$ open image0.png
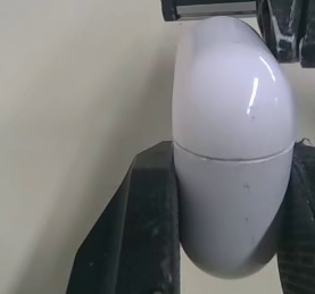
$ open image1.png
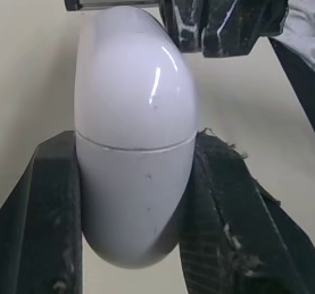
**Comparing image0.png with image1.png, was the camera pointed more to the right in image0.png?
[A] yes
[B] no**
B

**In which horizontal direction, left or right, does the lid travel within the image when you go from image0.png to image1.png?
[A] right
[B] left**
B

